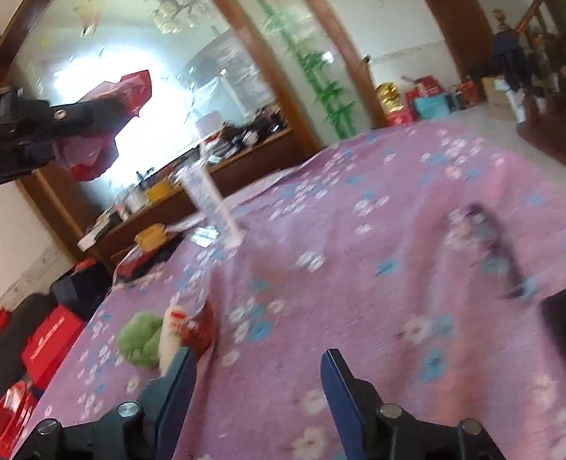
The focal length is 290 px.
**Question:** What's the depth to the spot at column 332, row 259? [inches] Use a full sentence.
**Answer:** In this image, the depth of the spot at column 332, row 259 is roughly 13.0 in.

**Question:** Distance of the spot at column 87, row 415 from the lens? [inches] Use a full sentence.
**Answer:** The z-distance from the camera to the spot at column 87, row 415 is 10.2 in.

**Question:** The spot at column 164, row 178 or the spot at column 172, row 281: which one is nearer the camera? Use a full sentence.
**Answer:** In this photo, of the spot at column 164, row 178 and the spot at column 172, row 281, the one closer to the camera is the spot at column 172, row 281.

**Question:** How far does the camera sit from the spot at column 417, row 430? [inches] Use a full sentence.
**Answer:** The spot at column 417, row 430 lies at roughly 2.4 in from the camera.

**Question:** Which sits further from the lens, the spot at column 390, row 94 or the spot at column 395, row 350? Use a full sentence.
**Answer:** Of the spot at column 395, row 350 and the spot at column 390, row 94, the camera is farther from the spot at column 390, row 94.

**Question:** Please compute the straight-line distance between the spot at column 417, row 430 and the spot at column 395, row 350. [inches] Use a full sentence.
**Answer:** The spot at column 395, row 350 lies at a distance from the spot at column 417, row 430 of about 5.4 in.

